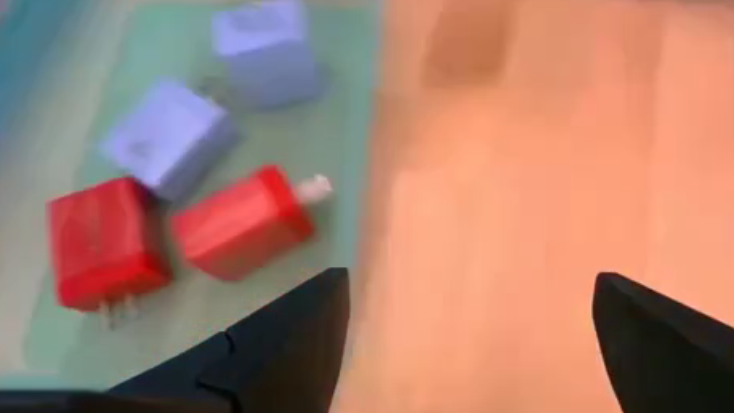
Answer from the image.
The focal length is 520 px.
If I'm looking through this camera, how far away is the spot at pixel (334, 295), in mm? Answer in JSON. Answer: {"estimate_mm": 94}
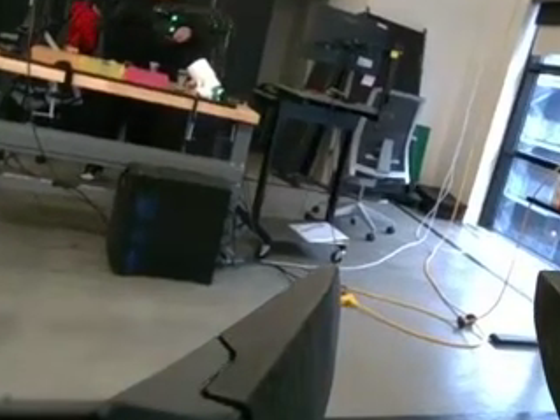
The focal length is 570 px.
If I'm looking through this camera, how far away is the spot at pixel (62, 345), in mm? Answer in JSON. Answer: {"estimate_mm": 2092}
